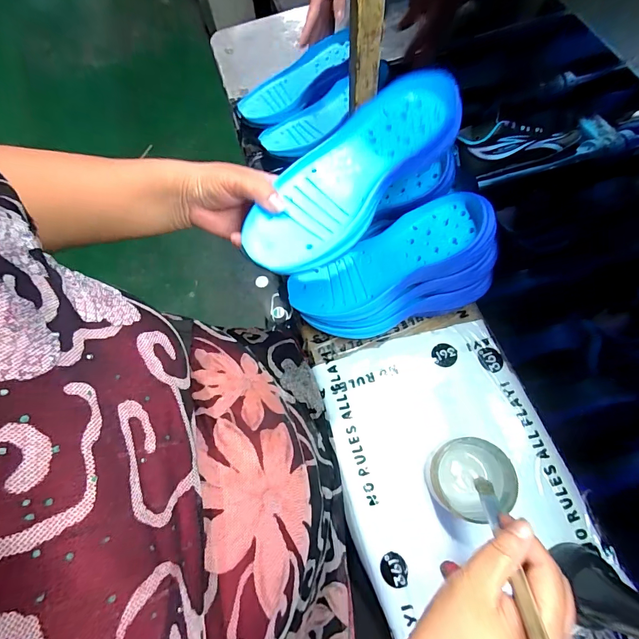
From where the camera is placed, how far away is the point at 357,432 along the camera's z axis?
44.4 centimetres

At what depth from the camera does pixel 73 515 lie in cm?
15.6

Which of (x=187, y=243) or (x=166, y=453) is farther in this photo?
(x=187, y=243)

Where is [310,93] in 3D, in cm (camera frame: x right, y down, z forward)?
(-1.5, -38.1, 60.8)

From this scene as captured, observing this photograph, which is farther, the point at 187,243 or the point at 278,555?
the point at 187,243

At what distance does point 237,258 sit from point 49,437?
1.24 m

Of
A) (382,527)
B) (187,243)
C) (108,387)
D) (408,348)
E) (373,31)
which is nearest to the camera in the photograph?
(108,387)

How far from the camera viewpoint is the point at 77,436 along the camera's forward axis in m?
0.17

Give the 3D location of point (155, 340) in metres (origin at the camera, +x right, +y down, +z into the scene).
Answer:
(-0.105, 0.013, 0.230)

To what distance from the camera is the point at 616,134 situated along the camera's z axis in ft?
2.17

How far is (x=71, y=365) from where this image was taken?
0.576 feet

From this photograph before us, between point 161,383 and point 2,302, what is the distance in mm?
89

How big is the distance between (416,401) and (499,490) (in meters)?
0.13

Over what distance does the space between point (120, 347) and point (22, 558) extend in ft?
0.34

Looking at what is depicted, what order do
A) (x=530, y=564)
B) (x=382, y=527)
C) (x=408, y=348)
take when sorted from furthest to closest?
(x=408, y=348) → (x=382, y=527) → (x=530, y=564)

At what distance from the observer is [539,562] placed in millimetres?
247

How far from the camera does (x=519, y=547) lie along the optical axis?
248 mm

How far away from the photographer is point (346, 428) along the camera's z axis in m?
0.45

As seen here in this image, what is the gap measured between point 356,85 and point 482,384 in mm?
379

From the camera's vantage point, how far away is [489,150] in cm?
63.0

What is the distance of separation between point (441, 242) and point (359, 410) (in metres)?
0.23

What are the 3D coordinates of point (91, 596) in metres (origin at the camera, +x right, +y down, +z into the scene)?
(-0.096, 0.117, 0.152)
